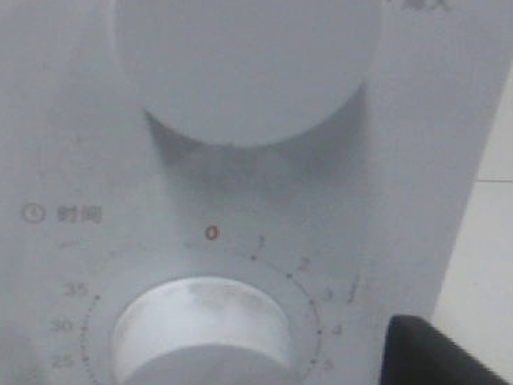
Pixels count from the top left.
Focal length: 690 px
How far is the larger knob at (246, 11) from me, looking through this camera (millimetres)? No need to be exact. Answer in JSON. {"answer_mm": 91}
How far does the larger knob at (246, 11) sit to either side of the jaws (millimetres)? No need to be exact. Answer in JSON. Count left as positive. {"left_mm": -7}
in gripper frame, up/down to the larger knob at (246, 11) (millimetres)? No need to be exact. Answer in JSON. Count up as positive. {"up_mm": 60}
